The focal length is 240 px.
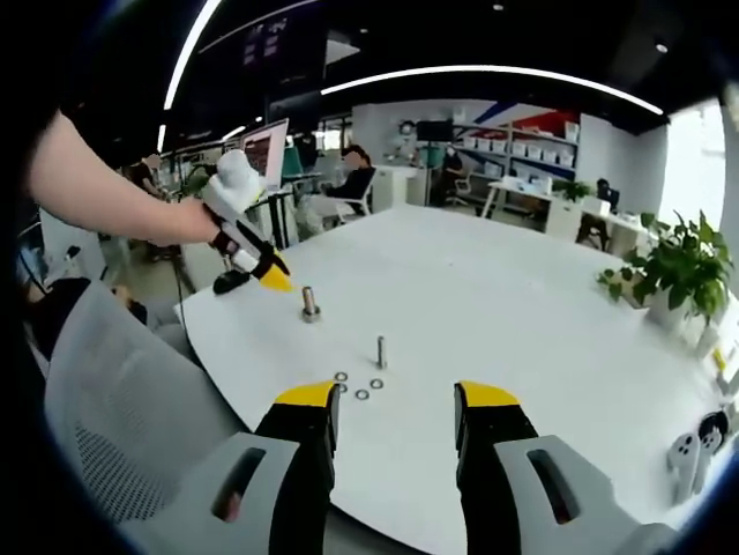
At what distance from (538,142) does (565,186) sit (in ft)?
7.28

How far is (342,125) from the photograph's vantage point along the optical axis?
575.1 centimetres

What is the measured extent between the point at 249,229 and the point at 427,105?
6041 millimetres

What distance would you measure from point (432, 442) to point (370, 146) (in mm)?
6622

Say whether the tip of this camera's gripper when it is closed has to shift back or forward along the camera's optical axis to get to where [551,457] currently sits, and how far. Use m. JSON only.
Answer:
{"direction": "back", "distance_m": 0.086}

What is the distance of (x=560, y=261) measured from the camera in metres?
0.69

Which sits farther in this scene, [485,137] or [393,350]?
[485,137]

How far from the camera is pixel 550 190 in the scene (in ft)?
8.23

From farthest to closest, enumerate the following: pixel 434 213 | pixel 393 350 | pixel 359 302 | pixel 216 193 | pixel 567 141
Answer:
pixel 567 141 → pixel 434 213 → pixel 359 302 → pixel 393 350 → pixel 216 193

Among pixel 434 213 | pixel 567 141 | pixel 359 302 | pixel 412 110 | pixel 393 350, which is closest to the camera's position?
pixel 393 350

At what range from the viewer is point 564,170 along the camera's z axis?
3.62 metres

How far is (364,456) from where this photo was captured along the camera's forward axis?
0.720 feet

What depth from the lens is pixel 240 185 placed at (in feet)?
0.74

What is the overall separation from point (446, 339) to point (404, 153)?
5.59m

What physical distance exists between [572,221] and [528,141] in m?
2.91

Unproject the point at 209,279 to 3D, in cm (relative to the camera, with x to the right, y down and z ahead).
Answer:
(-142.7, 1.5, 158.4)

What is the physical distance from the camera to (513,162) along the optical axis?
13.990 ft

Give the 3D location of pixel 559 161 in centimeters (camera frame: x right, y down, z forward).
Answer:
(346.4, -233.9, 361.9)

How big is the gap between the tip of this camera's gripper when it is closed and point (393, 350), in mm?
251

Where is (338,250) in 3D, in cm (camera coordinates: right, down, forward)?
(-14.5, -8.1, 71.8)

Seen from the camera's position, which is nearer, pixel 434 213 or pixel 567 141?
pixel 434 213

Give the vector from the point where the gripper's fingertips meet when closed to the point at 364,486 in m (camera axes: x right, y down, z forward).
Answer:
(-0.036, 0.163, 0.058)

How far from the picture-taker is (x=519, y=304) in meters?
0.48

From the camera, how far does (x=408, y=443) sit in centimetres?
23.5

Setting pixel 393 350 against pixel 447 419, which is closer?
pixel 447 419

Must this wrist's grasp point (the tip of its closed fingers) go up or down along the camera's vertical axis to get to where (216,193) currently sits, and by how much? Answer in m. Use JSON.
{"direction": "up", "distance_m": 0.151}

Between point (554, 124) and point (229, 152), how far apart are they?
572.8 cm
